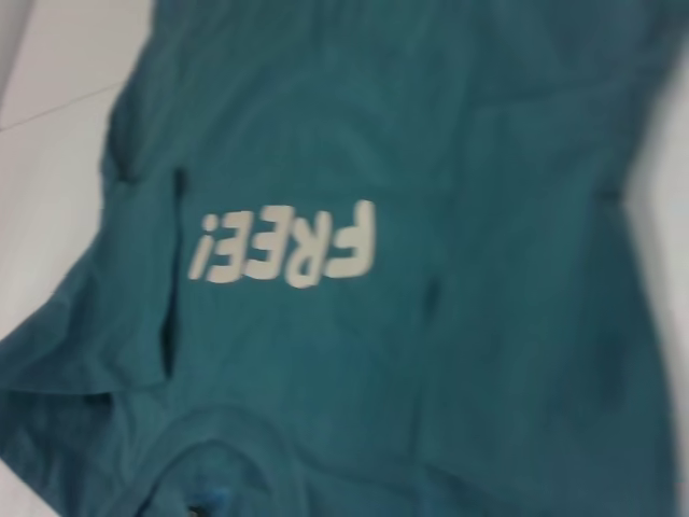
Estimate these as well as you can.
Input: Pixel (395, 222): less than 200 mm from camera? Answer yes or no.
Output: No
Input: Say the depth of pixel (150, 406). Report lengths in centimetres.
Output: 48.3 cm, roughly.
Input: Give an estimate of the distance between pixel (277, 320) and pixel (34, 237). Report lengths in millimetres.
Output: That's roughly 403 mm.
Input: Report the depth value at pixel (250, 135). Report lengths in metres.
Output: Estimated at 0.504 m.
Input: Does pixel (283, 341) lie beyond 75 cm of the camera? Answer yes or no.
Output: No
